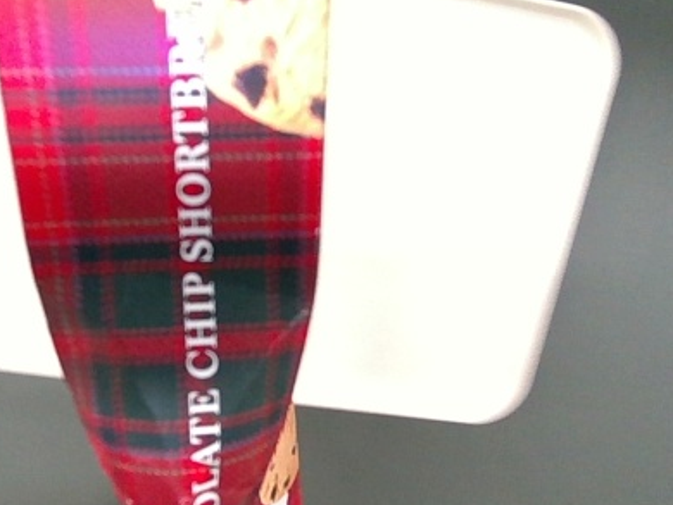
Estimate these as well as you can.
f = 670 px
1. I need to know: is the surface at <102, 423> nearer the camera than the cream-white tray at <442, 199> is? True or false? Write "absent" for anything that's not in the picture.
true
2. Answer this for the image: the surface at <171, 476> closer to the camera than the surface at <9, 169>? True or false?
true
